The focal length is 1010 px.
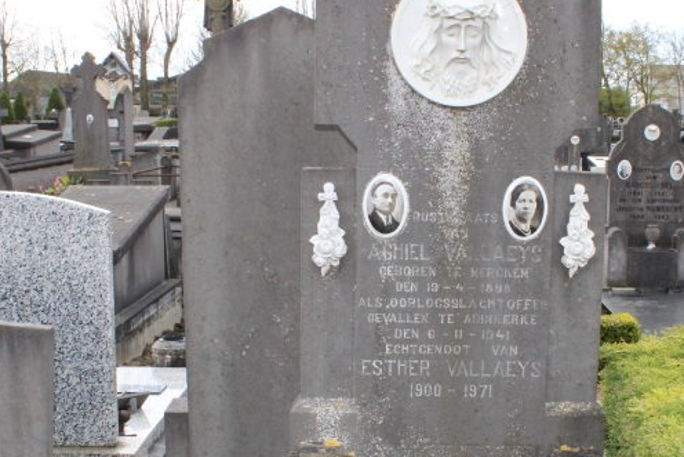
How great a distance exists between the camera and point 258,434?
5.44 meters

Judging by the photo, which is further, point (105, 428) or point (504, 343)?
point (105, 428)

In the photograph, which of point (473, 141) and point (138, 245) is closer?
point (473, 141)

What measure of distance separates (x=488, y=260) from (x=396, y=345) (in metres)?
0.56

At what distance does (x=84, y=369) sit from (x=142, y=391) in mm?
2101

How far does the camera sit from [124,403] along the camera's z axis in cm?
678

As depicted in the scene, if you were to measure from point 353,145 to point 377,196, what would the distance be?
249 mm

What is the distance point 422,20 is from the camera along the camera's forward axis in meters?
4.40

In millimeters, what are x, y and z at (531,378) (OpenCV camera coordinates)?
(858, 678, 4516)

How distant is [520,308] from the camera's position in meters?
4.48

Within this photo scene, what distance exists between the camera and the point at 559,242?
4467 mm

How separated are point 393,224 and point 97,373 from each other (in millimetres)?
2266

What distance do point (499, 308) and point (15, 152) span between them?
101ft

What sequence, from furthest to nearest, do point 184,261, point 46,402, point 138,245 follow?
point 138,245 → point 184,261 → point 46,402

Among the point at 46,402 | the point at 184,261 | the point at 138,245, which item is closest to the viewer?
the point at 46,402

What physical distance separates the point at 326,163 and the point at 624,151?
10.8 metres

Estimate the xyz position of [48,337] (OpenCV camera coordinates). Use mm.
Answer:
(-1139, 426, 3964)

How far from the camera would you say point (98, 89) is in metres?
25.1

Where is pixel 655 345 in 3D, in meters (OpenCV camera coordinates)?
(1.97, 0.73, 6.25)

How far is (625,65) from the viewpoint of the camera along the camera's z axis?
53.7m

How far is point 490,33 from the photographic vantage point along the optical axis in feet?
14.4

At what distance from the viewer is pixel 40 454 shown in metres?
4.02
